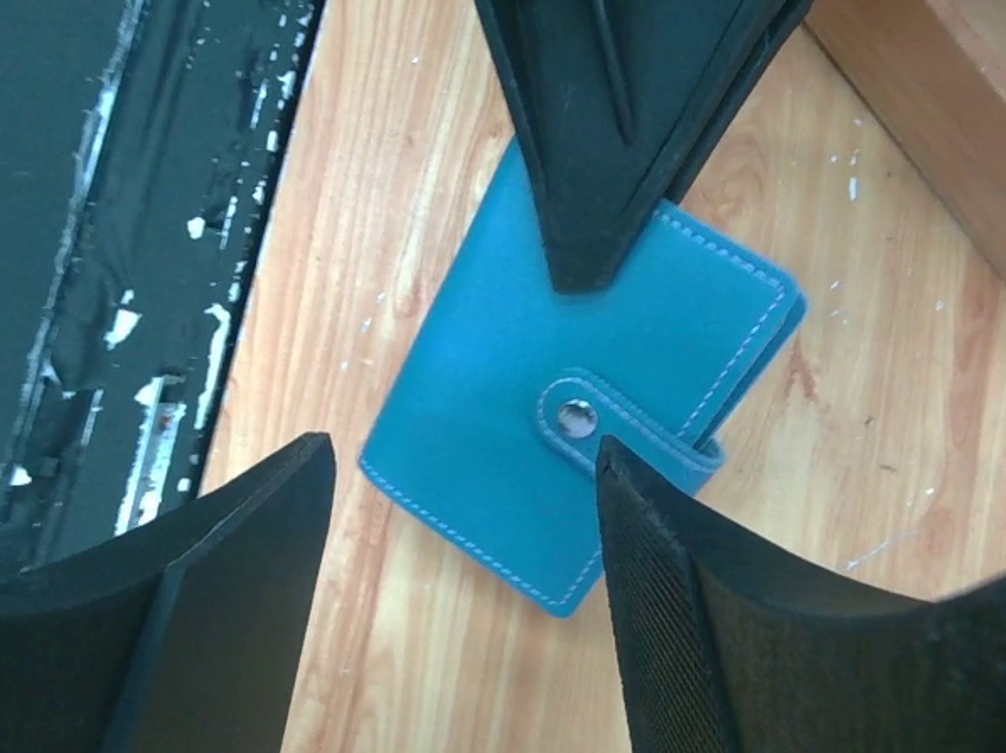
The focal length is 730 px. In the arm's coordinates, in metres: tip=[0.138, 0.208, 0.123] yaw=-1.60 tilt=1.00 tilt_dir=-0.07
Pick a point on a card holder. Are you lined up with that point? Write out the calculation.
Card holder: at (543, 371)
Spot straight below the gripper: (453, 453)
Gap right in the picture ≈ 0.021 m
Gap up in the picture ≈ 0.020 m
Picture right, in the arm's axes = (cos(yaw), sin(yaw)) = (cos(-1.60), sin(-1.60)) = (-0.029, -1.000)
Picture up, in the arm's axes = (-sin(yaw), cos(yaw)) = (1.000, -0.029)
Move = gap right × picture right + gap up × picture up = 0.021 × (-0.029, -1.000) + 0.020 × (1.000, -0.029) = (0.019, -0.022) m
Goal = tip + move = (0.138, 0.208) + (0.019, -0.022) = (0.157, 0.186) m
Length of the move = √(0.019² + (-0.022)²) = 0.029 m
Lined up (within 0.02 m)? 0.029 ≥ 0.02, so no
